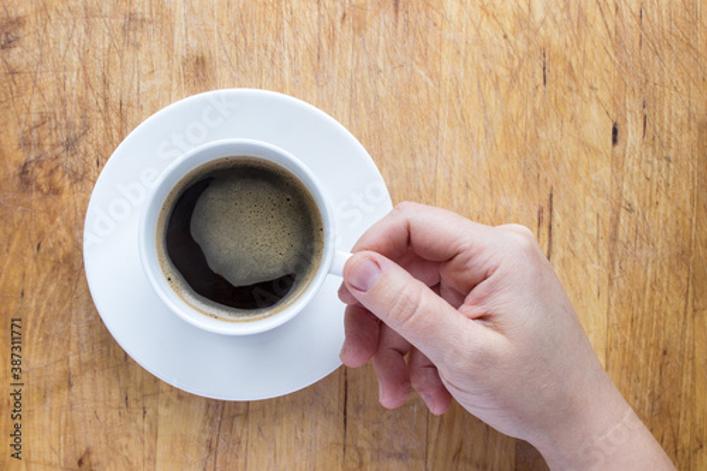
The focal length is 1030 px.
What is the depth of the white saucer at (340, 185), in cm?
46.5
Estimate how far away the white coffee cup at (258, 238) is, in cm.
44.4
